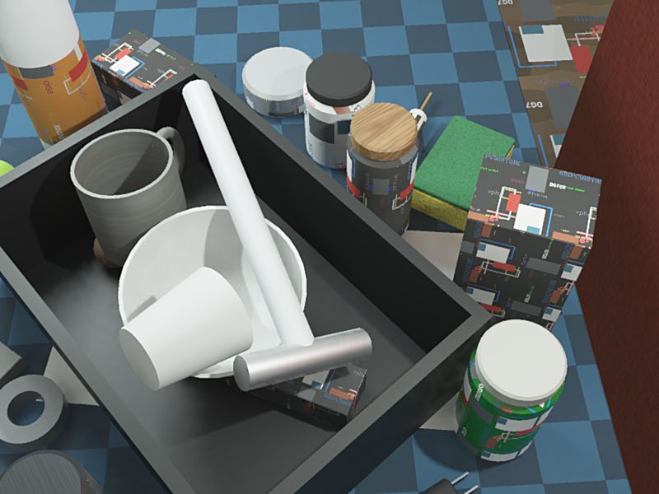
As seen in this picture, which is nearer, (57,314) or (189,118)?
(57,314)

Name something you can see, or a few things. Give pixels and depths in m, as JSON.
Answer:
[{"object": "hammer", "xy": [267, 268], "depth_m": 0.608}, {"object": "cup", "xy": [187, 330], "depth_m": 0.547}]

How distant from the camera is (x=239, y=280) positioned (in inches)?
26.92

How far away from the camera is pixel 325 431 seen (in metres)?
0.656

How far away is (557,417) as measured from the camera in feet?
2.181

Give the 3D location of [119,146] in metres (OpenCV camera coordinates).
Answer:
(-0.190, -0.091, 0.693)

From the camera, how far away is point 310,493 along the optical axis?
0.543 meters

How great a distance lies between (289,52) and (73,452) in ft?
1.600

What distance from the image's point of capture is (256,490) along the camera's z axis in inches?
24.75

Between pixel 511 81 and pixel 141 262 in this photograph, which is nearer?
pixel 141 262

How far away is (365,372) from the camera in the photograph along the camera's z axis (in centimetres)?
64.7

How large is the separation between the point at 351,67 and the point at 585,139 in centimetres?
59.1

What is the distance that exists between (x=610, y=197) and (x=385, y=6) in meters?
0.436

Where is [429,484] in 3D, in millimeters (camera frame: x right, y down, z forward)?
(83, 197, 634)

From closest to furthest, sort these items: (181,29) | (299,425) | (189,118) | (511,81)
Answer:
(299,425) < (189,118) < (511,81) < (181,29)

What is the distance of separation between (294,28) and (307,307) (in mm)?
400

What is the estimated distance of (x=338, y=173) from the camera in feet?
2.691

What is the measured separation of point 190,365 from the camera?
55.3cm
